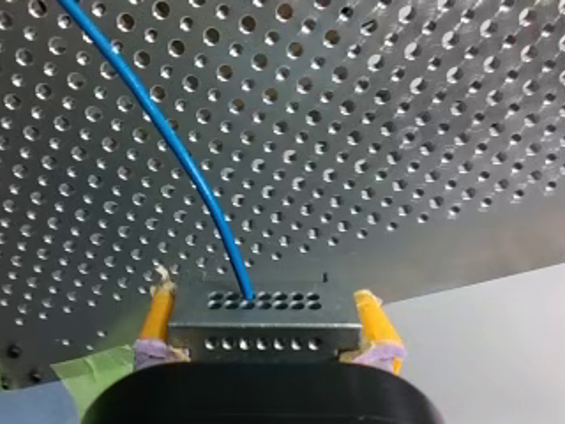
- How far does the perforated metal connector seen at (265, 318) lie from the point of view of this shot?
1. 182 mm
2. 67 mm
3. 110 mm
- 3
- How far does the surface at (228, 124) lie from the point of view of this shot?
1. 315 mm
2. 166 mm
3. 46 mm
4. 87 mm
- 1
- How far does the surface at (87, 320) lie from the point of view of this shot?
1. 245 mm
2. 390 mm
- 2
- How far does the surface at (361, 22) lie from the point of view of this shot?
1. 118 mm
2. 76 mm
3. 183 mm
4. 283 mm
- 4
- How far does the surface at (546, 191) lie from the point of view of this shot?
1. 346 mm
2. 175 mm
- 1
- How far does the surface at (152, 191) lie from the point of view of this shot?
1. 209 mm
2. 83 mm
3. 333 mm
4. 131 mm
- 3
